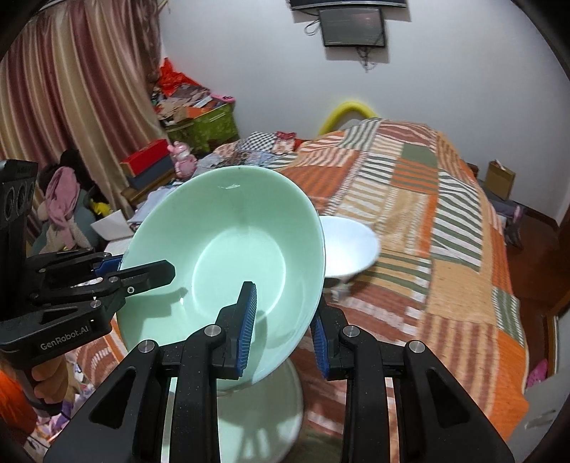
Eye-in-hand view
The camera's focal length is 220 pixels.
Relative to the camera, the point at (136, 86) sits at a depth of 119.8 cm.
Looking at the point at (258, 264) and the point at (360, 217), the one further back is the point at (360, 217).
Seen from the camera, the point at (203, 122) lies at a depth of 139.9 cm.
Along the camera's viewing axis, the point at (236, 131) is 175.8 cm out.
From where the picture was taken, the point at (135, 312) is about 12.6 cm away.
